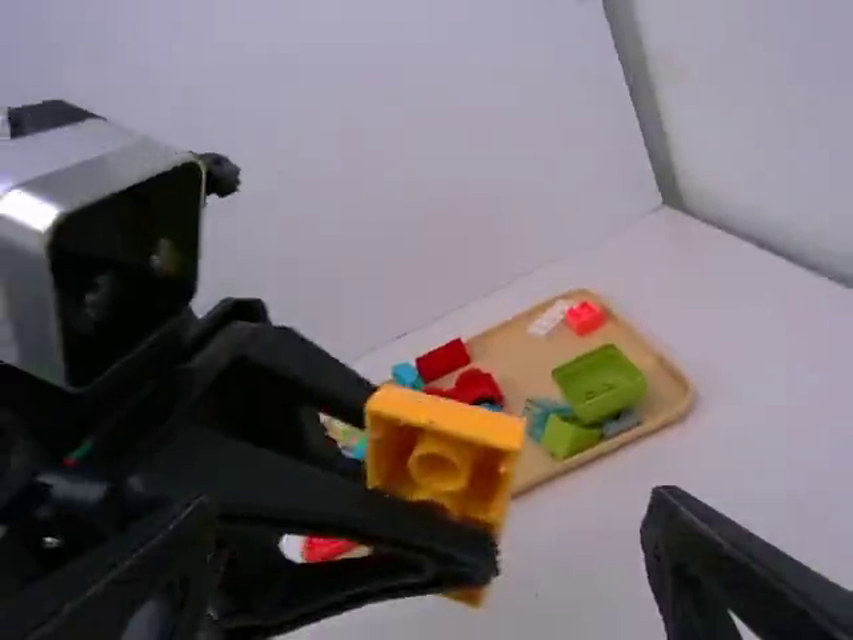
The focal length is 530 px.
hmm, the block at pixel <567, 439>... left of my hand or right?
right
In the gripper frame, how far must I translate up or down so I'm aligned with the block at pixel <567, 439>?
down: 19.8 cm
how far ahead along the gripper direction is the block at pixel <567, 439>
about 27.5 cm
